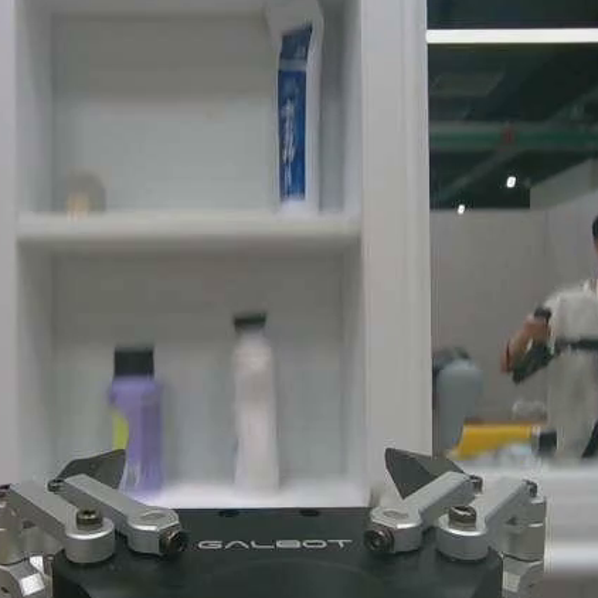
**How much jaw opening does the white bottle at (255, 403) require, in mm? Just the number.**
34

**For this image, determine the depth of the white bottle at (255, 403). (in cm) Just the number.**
45.9

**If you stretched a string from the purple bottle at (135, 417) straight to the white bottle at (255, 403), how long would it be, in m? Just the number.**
0.099

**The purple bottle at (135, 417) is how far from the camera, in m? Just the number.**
0.453

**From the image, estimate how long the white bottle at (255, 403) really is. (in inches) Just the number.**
5.7

